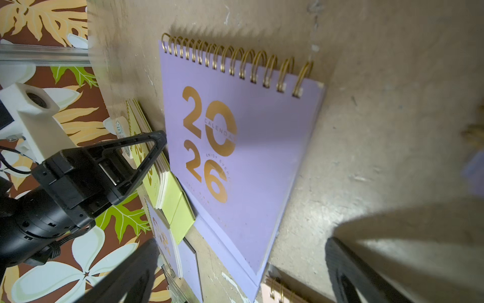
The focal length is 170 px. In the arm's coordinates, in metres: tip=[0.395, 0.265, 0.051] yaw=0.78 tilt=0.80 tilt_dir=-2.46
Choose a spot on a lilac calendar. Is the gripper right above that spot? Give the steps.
Lilac calendar: at (239, 127)
Spot straight below the gripper: (276, 216)
Gap right in the image ~ -0.032 m
Gap up in the image ~ 0.053 m
Image right, in the arm's axes = (cos(yaw), sin(yaw)) = (cos(0.78), sin(0.78)) = (0.711, 0.703)
Image up, in the arm's axes = (-sin(yaw), cos(yaw)) = (-0.703, 0.711)
Move = gap right * image right + gap up * image up = -0.032 * (0.711, 0.703) + 0.053 * (-0.703, 0.711) = (-0.060, 0.015) m
Goal = tip + move = (0.395, 0.265) + (-0.060, 0.015) = (0.335, 0.280) m
Length of the move = sqrt((-0.060)**2 + 0.015**2) = 0.062 m
Lined up (within 0.02 m)? 0.062 >= 0.02, so no
